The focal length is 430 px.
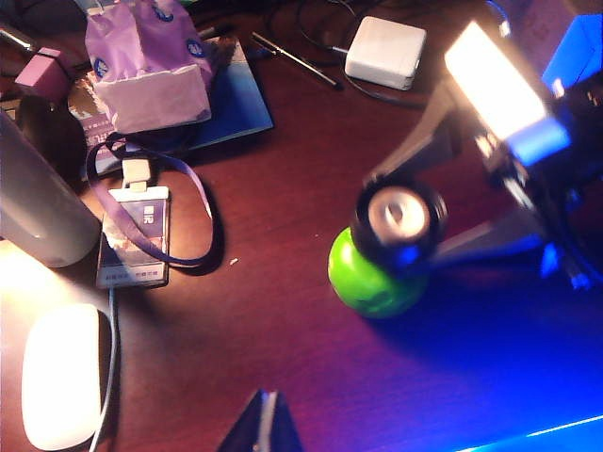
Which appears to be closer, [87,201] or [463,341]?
[463,341]

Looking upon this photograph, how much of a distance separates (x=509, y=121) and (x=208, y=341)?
0.938ft

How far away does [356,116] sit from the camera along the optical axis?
19.05 inches

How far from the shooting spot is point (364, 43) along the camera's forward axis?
49.5 centimetres

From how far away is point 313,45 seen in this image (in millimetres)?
540

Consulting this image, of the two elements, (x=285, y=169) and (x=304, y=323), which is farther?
(x=285, y=169)

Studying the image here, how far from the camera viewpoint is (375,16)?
0.562 m

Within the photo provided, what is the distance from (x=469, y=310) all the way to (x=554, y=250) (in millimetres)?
152

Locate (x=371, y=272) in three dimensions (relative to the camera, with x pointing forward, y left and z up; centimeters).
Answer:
(31.0, -4.5, -3.3)

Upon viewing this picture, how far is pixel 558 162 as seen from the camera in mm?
251

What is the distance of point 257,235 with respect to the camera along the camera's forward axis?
1.359ft

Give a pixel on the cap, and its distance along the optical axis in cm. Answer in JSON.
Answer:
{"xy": [399, 219], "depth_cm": 28.4}

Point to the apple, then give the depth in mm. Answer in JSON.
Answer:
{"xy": [372, 280], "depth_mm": 310}

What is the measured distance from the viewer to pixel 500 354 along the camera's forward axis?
35.7 centimetres

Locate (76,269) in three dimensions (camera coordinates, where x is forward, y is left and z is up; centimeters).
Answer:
(40.1, 21.7, -4.0)

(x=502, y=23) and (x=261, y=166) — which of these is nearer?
(x=261, y=166)

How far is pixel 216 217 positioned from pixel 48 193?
14.3 centimetres

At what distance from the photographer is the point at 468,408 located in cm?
33.8

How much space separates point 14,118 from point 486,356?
1.765 ft
